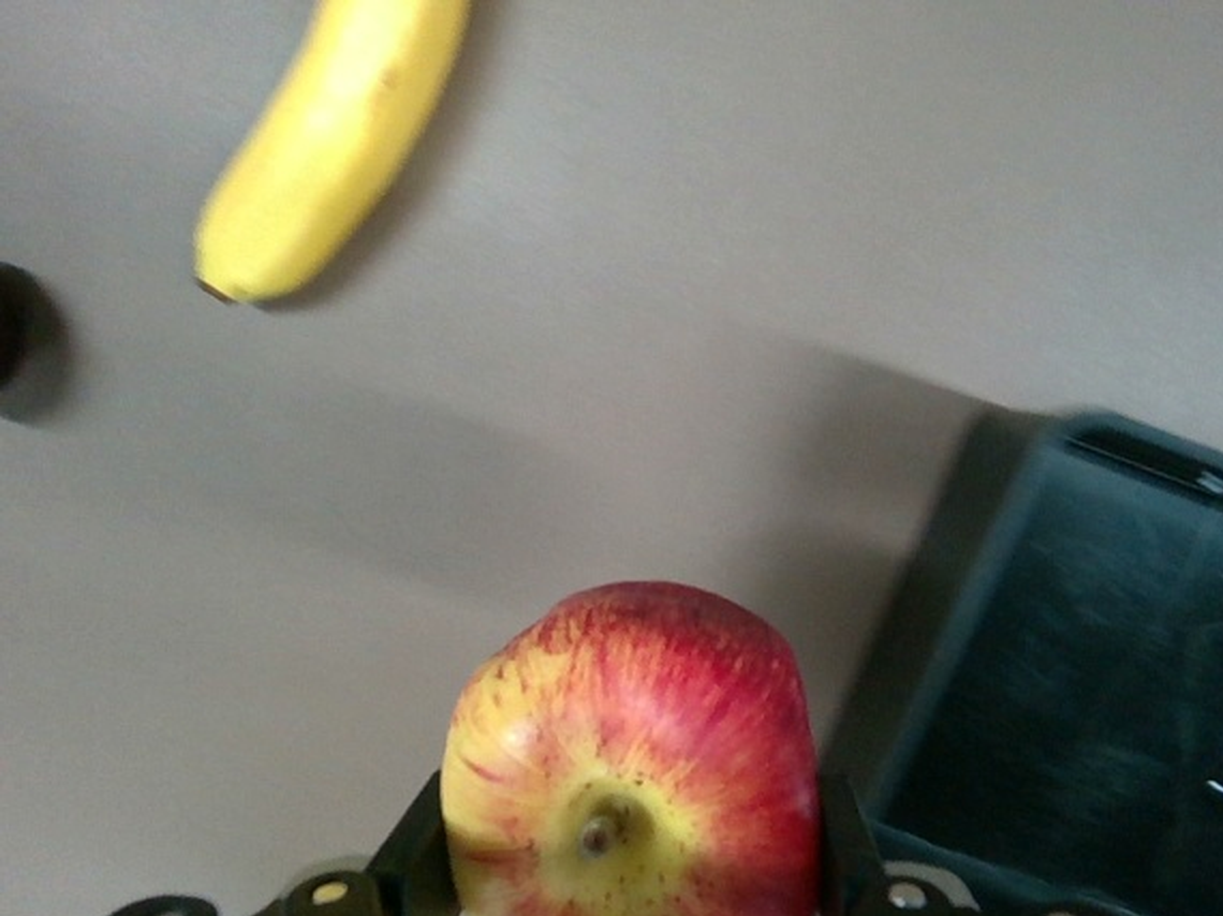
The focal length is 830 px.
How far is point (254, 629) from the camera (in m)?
0.355
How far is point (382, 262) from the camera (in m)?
0.311
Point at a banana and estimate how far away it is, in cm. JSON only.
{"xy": [346, 116], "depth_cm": 26.4}
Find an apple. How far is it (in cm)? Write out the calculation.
Position in the image: (627, 781)
Opposite edges: (443, 806), (816, 785)
Size in the image = sqrt((816 - 443)^2 + (806 - 785)^2) = 374 px
Actual size: about 6.1 cm
Depth = focal length * actual size / size in the image = 830 * 6.1 / 374 = 13.5 cm
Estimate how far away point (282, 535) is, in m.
0.342
